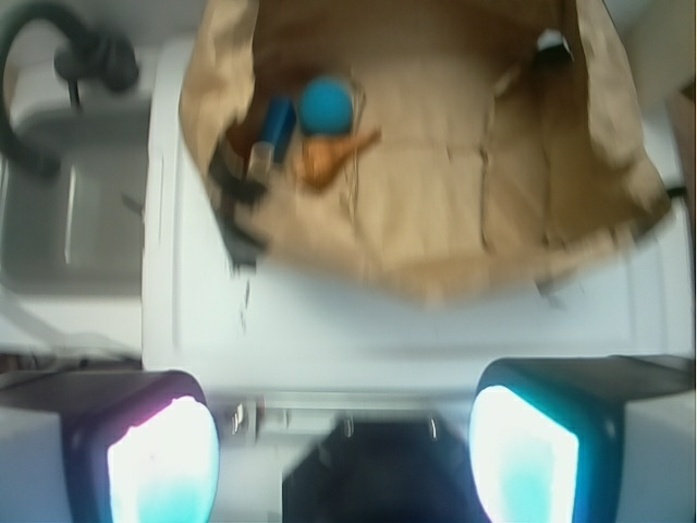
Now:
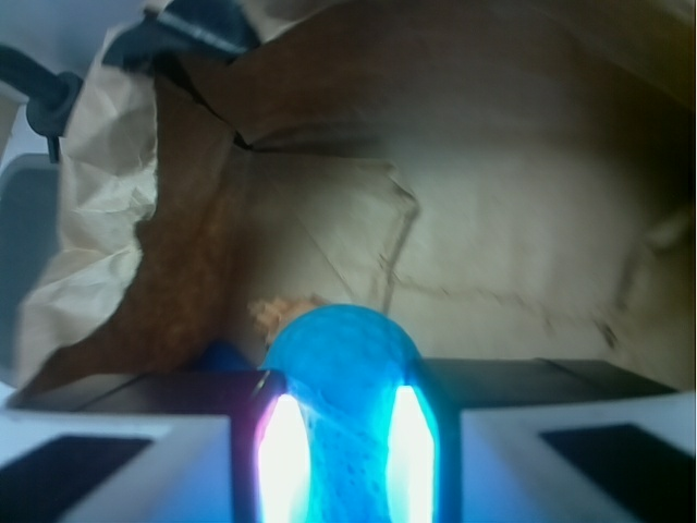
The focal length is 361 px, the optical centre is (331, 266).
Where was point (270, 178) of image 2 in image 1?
[267, 88]
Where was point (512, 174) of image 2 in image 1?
[417, 71]
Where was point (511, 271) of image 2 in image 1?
[423, 126]
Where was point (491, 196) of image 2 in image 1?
[407, 85]
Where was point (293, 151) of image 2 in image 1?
[280, 69]
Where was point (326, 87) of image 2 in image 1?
[304, 22]
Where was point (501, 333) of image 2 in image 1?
[423, 161]
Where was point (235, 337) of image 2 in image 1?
hidden
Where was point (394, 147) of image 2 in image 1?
[346, 60]
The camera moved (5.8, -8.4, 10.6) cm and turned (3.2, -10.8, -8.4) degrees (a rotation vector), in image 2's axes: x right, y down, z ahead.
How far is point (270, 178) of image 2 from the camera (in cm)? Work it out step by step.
Same point in image 1: (267, 88)
Lens distortion: small
Without the rotation = (267, 88) rotated by (-3.2, 10.8, 8.4) degrees = (360, 112)
Shift in x = 360 − 270 = 90 px
Pixels from centre = 360 − 331 = 29 px
Depth = (focal length × move right − pixels from centre × move ahead) ÷ shift = (361 × 5.8 − 29 × 10.6) ÷ 90 = (2093.8 − 307.4) ÷ 90 = 1786.4 ÷ 90 = 19.8 cm
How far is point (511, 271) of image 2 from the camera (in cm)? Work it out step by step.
Same point in image 1: (423, 126)
Lens distortion: small
Without the rotation = (423, 126) rotated by (-3.2, 10.8, 8.4) degrees = (517, 160)
Shift in y = 160 − 271 = -111 px
Pixels from centre = 160 − 266 = -106 px
Depth = (focal length × move down − pixels from centre × move ahead) ÷ shift = (361 × (-8.4) − (-106) × 10.6) ÷ (-111) = (-3032.4 − (-1123.6)) ÷ (-111) = -1908.8 ÷ (-111) = 17.2 cm
